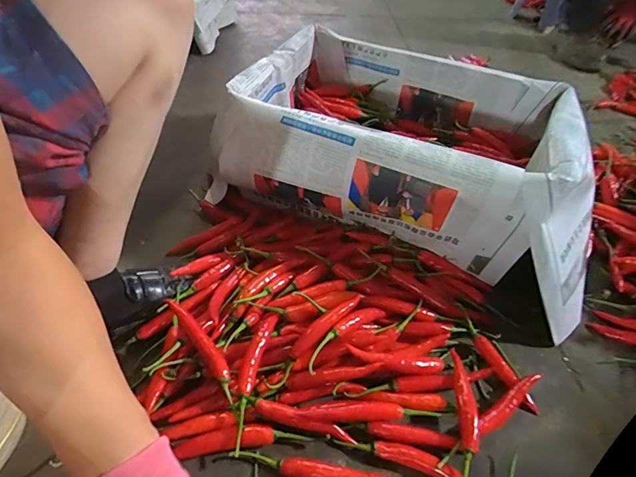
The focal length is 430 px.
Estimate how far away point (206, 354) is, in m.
0.494
